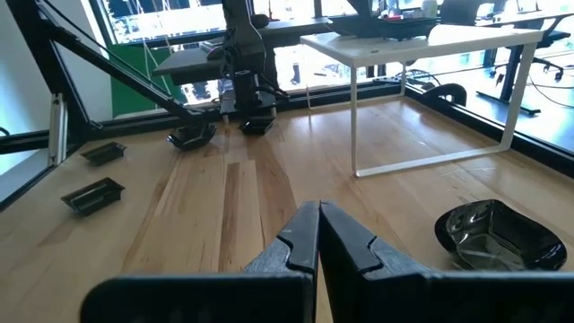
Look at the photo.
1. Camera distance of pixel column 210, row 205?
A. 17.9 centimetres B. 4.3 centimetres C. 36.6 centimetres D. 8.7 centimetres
C.
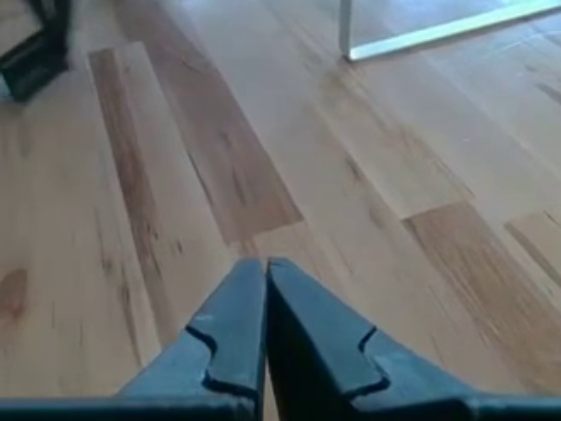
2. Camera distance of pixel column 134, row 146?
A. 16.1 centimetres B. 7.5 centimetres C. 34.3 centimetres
C.
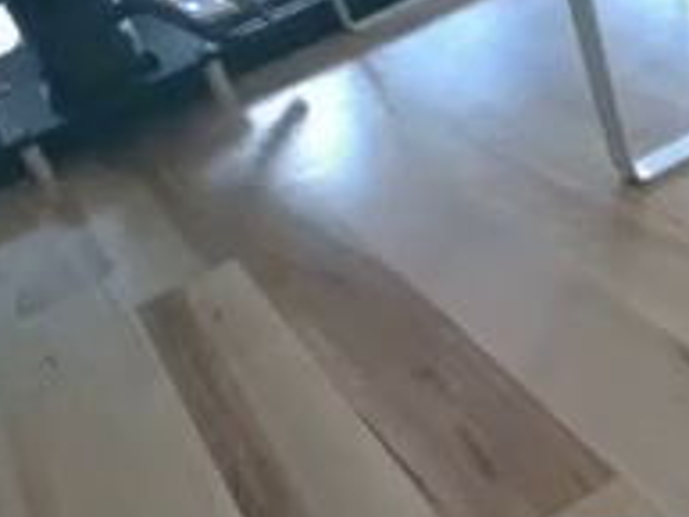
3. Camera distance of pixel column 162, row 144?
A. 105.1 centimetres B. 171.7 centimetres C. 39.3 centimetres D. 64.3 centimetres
D.
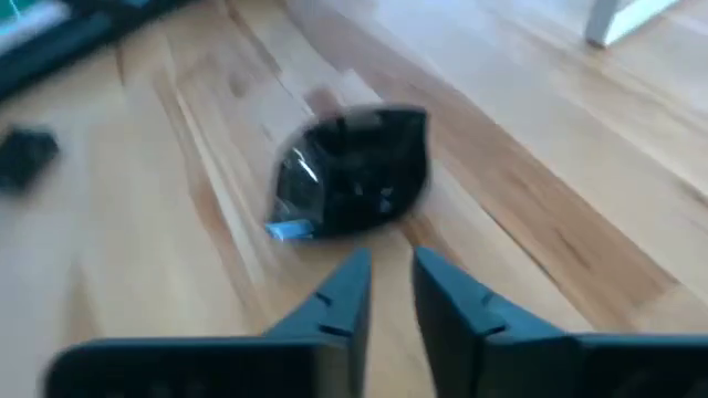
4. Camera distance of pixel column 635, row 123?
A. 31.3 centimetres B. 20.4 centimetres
B.
